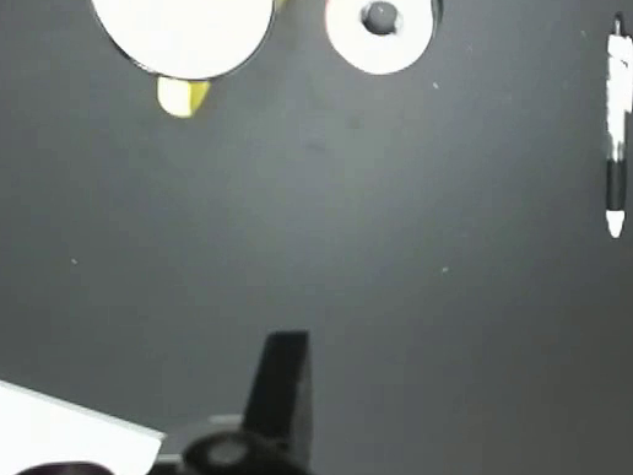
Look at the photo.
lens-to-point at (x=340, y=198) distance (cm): 59.3
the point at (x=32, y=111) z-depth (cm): 59.7
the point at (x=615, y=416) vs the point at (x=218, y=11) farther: point at (x=615, y=416)
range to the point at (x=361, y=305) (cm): 63.1
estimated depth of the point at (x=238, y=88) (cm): 56.7
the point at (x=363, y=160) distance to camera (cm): 57.8
